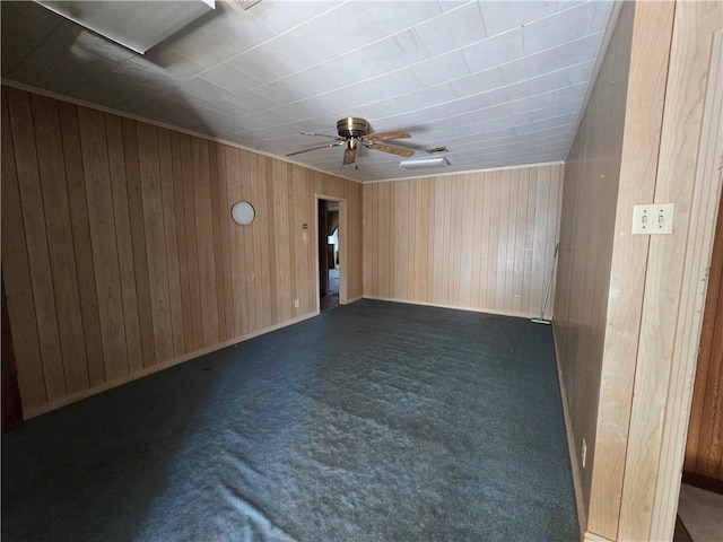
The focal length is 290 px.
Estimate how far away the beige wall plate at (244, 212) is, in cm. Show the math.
Endpoints: (230, 213), (255, 213)
True span ~ 29.8 cm
Span in pixels = 255 - 230 = 25 px
Depth = focal length * true span / span in pixels = 290 * 29.8 / 25 = 345.7 cm
